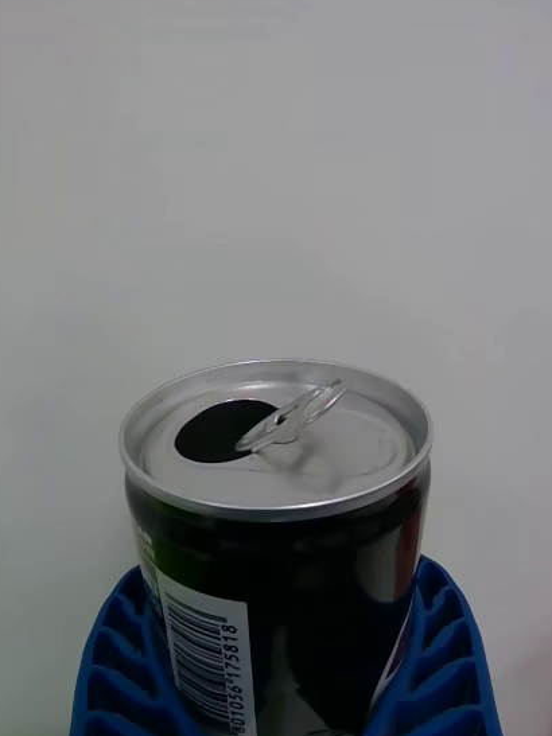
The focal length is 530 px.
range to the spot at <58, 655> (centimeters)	21.4
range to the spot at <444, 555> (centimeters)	25.2
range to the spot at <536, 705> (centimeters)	32.5
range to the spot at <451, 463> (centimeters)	23.3
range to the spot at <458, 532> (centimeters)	24.9
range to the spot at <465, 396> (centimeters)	22.1
